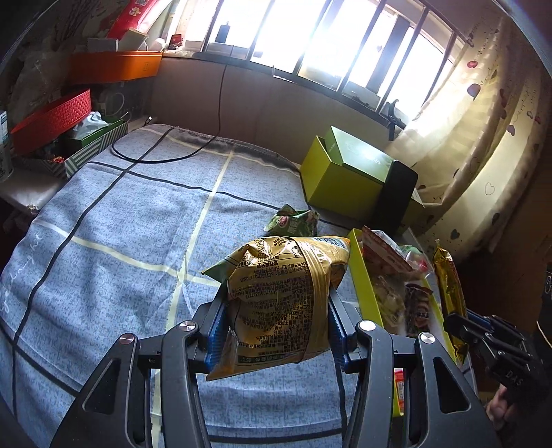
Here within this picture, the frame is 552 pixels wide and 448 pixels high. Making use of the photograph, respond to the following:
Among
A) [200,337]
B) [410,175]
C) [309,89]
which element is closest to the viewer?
[200,337]

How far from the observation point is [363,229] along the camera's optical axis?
0.26 metres

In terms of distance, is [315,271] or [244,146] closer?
[315,271]

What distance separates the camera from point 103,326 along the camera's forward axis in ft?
0.42

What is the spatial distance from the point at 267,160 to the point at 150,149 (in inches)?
10.18

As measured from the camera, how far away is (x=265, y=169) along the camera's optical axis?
0.44 m

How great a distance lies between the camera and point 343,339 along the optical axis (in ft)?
0.23

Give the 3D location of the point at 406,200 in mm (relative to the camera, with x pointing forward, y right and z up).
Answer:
(369, 271, 63)

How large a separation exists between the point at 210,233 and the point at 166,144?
0.893ft

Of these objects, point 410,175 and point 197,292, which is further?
point 410,175

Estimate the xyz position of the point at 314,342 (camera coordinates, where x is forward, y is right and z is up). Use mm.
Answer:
(89, 19, -52)

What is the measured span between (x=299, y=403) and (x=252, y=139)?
631 millimetres

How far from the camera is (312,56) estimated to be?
44.6 cm

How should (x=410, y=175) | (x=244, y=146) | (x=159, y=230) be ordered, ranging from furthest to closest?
(x=244, y=146)
(x=410, y=175)
(x=159, y=230)

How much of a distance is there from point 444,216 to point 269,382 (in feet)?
3.00

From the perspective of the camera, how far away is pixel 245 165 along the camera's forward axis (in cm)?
42.4

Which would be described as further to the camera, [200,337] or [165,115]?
[165,115]

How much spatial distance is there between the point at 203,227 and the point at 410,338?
9.82 inches

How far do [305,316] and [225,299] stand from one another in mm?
39

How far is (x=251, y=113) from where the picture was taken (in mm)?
540

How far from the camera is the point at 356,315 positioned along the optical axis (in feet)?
0.28

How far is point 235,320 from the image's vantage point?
0.296ft

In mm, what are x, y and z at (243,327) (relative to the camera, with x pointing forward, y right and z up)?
(88, -14, -43)
